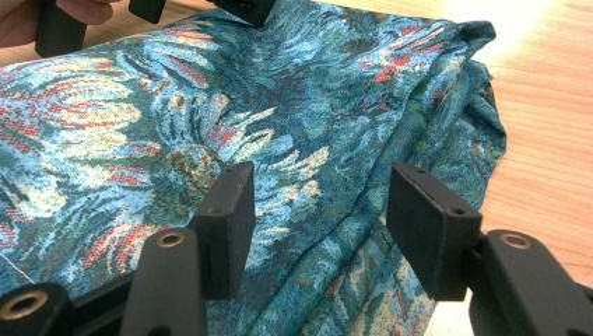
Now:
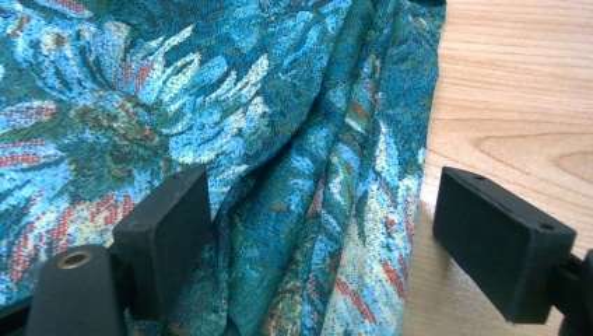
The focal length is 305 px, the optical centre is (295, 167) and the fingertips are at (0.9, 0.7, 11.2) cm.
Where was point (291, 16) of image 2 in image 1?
[353, 118]
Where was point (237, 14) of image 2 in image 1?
[311, 107]
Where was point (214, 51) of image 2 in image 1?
[285, 129]
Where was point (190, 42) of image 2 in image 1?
[269, 120]
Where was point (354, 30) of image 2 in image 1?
[402, 140]
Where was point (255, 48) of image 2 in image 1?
[319, 138]
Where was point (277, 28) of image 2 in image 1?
[341, 126]
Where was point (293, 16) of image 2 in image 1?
[354, 118]
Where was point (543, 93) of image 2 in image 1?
[576, 222]
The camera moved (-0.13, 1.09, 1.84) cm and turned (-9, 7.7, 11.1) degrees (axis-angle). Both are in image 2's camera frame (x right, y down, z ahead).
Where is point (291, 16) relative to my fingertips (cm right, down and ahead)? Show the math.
Match in image 1: (353, 118)
Lens distortion: small
Corrected for the turn = (353, 118) rotated by (9, -7.7, -11.1) degrees = (298, 62)
Parallax in y = 62 - 16 = 46 px
Pixels from centre = 62 - 167 = -105 px
Depth = (focal length * move down - pixels from centre * move ahead) / parallax = (305 * 1.09 - (-105) * 1.84) / 46 = (332.45 - (-193.2)) / 46 = 525.65 / 46 = 11.4 cm
Right of the camera = (x - centre x) * depth / focal length = (291 - 295) * 11.4 / 305 = -0.1 cm
Down from the camera = (y - centre y) * depth / focal length = (16 - 167) * 11.4 / 305 = -5.6 cm
From the fingertips = (right, down, depth) - fingertips = (-0.1, -5.6, 11.4) - (0.9, 0.7, 11.2) = (-1.0, -6.3, 0.2) cm
Between the fingers? no
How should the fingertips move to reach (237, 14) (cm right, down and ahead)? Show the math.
Match in image 1: (311, 107)
Lens distortion: small
Corrected for the turn = (311, 107) rotated by (9, -7.7, -11.1) degrees = (253, 57)
Parallax in y = 57 - 14 = 43 px
Pixels from centre = 57 - 167 = -110 px
Depth = (focal length * move down - pixels from centre * move ahead) / parallax = (305 * 1.09 - (-110) * 1.84) / 43 = (332.45 - (-202.4)) / 43 = 534.85 / 43 = 12.4 cm
Right of the camera = (x - centre x) * depth / focal length = (237 - 295) * 12.4 / 305 = -2.4 cm
Down from the camera = (y - centre y) * depth / focal length = (14 - 167) * 12.4 / 305 = -6.2 cm
From the fingertips = (right, down, depth) - fingertips = (-2.4, -6.2, 12.4) - (0.9, 0.7, 11.2) = (-3.3, -6.9, 1.2) cm
Between the fingers? no
